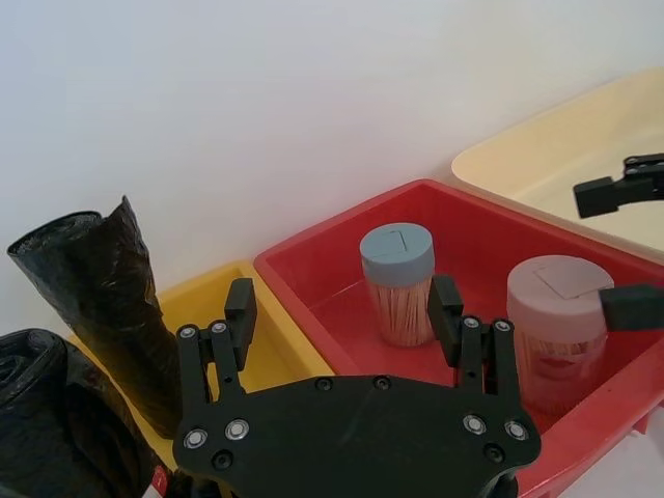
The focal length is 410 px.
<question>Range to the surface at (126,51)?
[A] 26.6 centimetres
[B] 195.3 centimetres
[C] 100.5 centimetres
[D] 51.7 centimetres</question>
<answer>A</answer>
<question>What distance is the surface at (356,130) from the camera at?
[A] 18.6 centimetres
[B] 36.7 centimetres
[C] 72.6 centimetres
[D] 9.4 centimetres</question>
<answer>B</answer>
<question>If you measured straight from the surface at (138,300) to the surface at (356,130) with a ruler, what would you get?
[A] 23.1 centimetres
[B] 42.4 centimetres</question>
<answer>A</answer>
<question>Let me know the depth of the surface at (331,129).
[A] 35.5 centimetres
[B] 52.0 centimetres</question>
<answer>A</answer>
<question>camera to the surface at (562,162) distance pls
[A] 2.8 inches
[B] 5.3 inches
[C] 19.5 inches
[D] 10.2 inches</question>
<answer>C</answer>
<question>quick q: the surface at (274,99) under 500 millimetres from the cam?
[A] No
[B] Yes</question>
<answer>B</answer>
